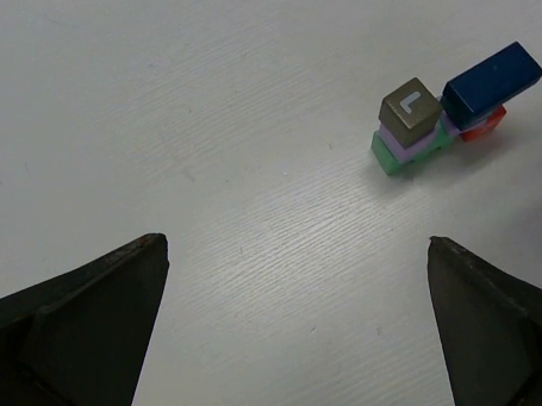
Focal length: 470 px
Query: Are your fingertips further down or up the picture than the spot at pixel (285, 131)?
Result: down
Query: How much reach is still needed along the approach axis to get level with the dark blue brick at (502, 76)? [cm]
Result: 17.3 cm
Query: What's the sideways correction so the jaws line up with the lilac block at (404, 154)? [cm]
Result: 7.0 cm to the right
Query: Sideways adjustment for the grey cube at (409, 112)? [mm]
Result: 67 mm to the right
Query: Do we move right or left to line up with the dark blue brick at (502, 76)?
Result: right
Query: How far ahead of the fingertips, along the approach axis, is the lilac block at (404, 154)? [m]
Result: 0.152 m
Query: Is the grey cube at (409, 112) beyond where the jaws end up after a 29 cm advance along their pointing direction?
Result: no
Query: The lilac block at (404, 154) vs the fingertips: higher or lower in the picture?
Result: higher
